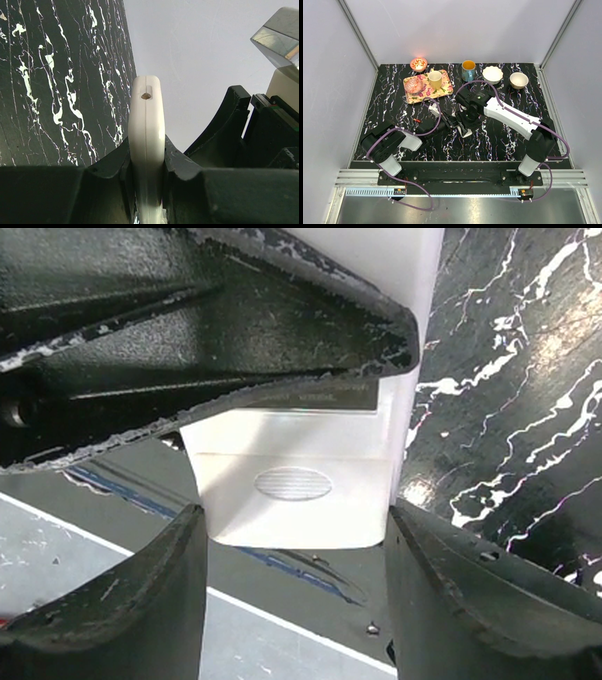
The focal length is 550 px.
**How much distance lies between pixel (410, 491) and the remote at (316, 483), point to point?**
19.1 centimeters

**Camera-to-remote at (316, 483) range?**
14.0 centimeters

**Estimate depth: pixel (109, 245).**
7.9 centimeters

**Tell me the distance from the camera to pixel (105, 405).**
10.4 centimeters

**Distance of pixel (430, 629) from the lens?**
9.1 centimeters

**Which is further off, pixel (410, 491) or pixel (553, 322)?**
pixel (410, 491)

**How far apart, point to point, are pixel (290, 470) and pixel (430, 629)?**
5.8 centimeters

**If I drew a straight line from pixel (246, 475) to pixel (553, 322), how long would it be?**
17.2 centimeters

